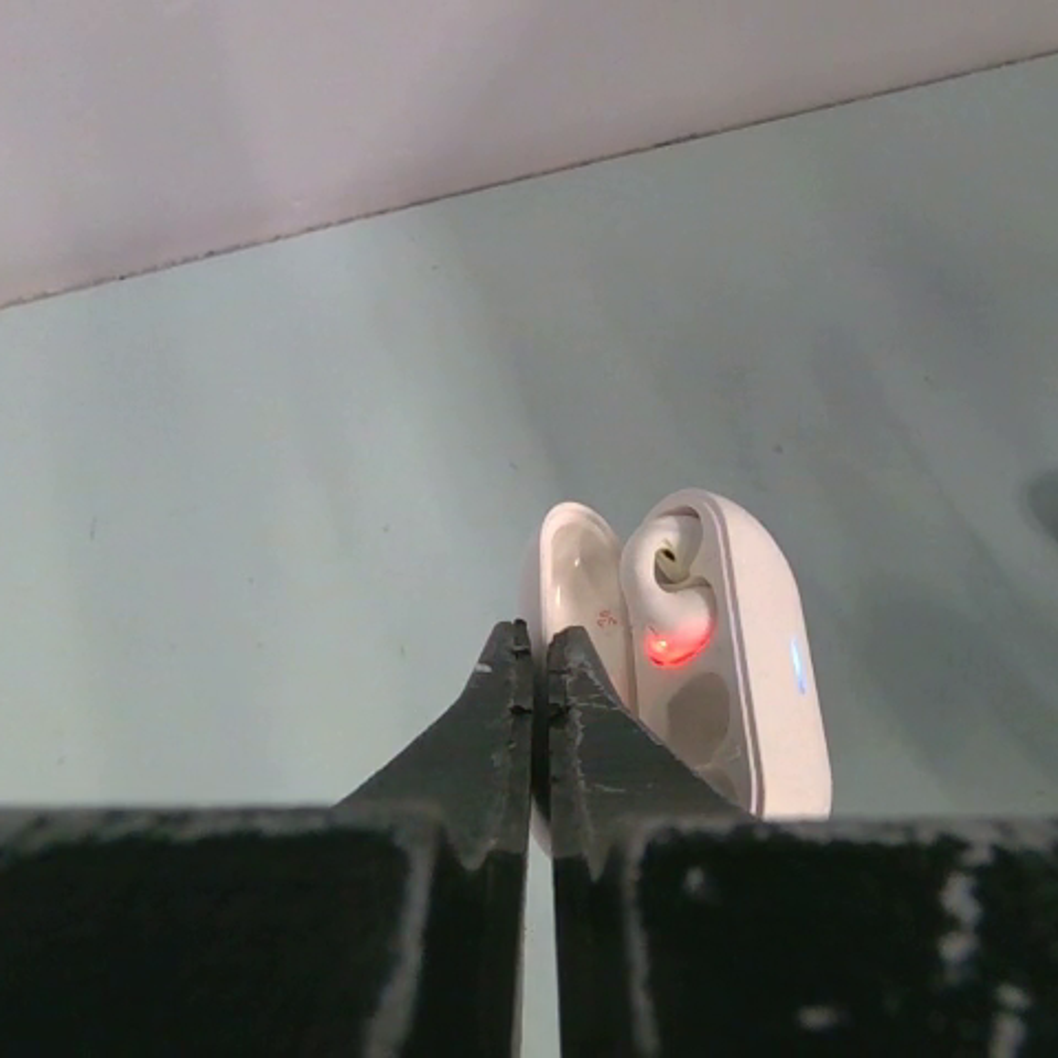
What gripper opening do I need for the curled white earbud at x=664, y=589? 1.3 cm.
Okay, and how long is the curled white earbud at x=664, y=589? 2.4 cm.
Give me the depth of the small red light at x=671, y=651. 14.8 cm.
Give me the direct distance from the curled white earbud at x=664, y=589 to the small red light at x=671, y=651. 1.1 cm.
